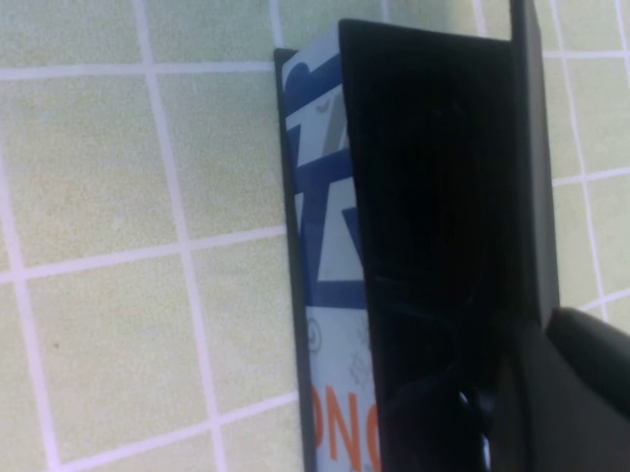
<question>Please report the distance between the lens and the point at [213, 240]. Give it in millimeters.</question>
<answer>around 166 millimeters</answer>
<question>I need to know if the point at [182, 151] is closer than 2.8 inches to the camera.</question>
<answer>nope</answer>
